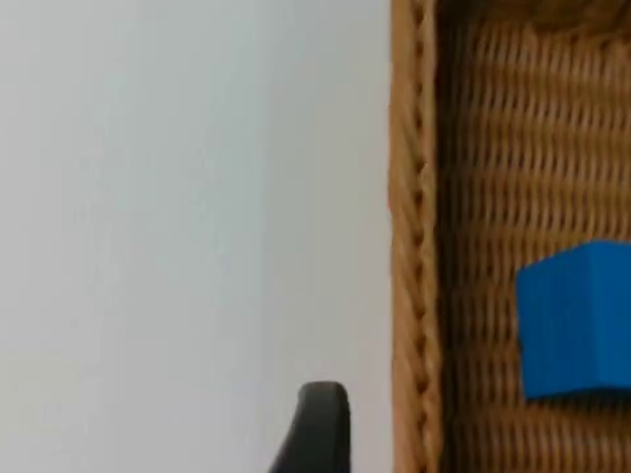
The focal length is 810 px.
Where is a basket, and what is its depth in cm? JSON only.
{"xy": [555, 104], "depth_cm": 37.3}
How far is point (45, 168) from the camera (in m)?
0.308
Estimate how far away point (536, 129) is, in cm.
36.5
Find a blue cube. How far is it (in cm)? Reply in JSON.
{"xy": [615, 315], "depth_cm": 28.9}
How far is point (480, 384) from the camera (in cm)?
32.8
